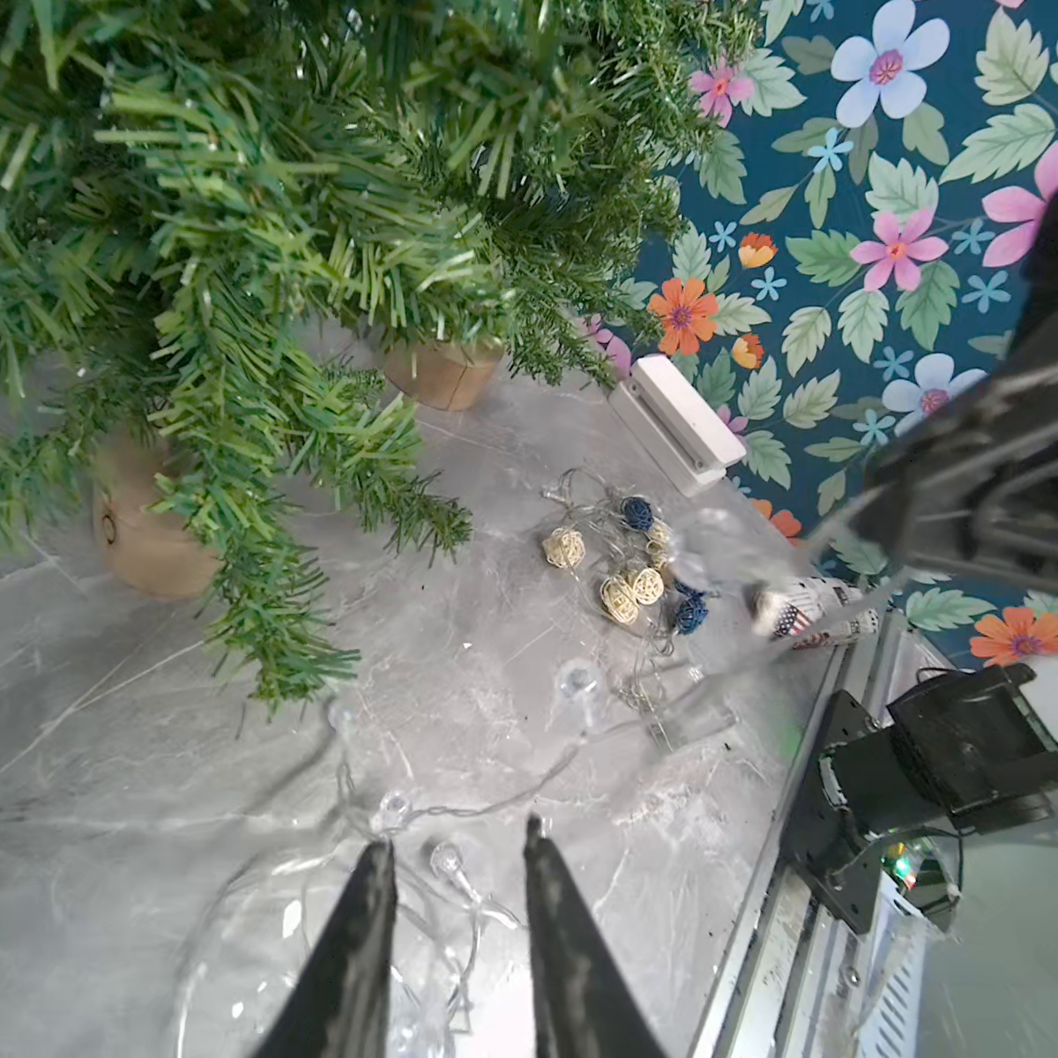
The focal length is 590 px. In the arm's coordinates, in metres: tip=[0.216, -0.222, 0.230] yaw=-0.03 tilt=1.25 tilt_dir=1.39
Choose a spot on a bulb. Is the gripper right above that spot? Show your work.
Bulb: pixel (445, 861)
Going straight down, the gripper lands at: (242, 1018)
Offset right in the image ≈ 0.087 m
Offset up in the image ≈ 0.066 m
Image right, in the arm's axes = (cos(yaw), sin(yaw)) = (cos(-0.03), sin(-0.03)) = (1.000, -0.030)
Image up, in the arm's axes = (-sin(yaw), cos(yaw)) = (0.030, 1.000)
Move = offset right * image right + offset up * image up = 0.087 * (1.000, -0.030) + 0.066 * (0.030, 1.000) = (0.089, 0.063) m
Target = tip + move = (0.216, -0.222) + (0.089, 0.063) = (0.305, -0.159) m
Length of the move = sqrt(0.089^2 + 0.063^2) = 0.109 m
Lined up (within 0.02 m)? 0.109 >= 0.02, so no
